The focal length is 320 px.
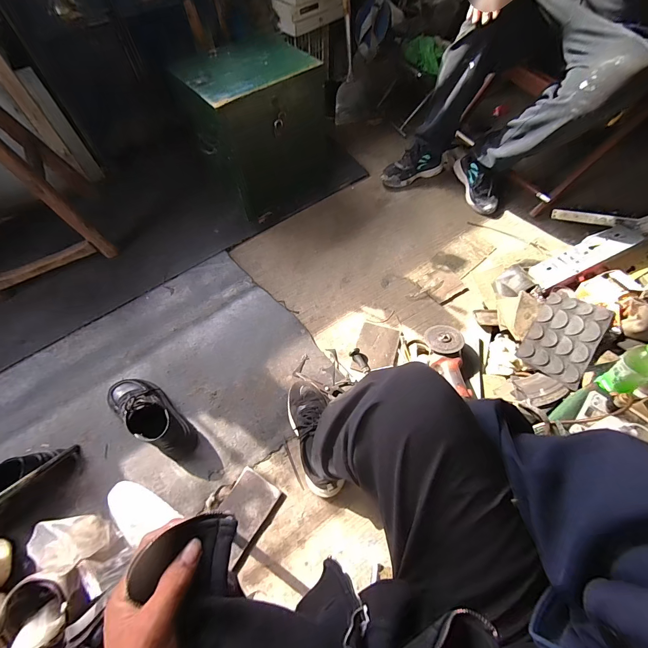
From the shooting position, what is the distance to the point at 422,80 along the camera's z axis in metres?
1.19

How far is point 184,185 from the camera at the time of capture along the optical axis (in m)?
1.15

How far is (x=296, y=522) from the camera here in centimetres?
66.4

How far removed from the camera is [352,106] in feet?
4.05

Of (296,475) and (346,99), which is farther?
(346,99)

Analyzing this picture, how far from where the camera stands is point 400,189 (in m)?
1.13

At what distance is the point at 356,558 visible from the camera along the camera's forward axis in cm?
63.1

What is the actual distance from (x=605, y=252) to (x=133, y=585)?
3.861 feet

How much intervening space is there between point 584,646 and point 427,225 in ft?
3.23

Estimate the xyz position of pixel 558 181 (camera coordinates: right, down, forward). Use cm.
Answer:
(69.8, -42.4, 96.4)

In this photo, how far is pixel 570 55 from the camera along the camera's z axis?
0.79m

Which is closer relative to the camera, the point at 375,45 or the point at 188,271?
the point at 188,271

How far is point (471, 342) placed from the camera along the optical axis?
85.5 cm

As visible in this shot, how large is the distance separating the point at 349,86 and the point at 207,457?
1304 millimetres

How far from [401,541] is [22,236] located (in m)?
1.31

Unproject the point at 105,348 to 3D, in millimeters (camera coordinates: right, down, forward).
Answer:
(-555, 63, 822)

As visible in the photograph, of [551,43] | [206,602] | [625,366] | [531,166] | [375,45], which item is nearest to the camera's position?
[206,602]

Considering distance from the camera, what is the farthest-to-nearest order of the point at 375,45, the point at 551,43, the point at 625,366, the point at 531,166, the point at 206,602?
1. the point at 375,45
2. the point at 531,166
3. the point at 551,43
4. the point at 625,366
5. the point at 206,602

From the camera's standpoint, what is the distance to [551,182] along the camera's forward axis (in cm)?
97.5

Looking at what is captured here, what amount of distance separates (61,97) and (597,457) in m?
1.37

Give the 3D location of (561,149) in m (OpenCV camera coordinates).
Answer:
(0.666, -0.488, 0.907)

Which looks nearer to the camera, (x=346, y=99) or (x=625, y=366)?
(x=625, y=366)

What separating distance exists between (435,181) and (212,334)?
0.92 metres
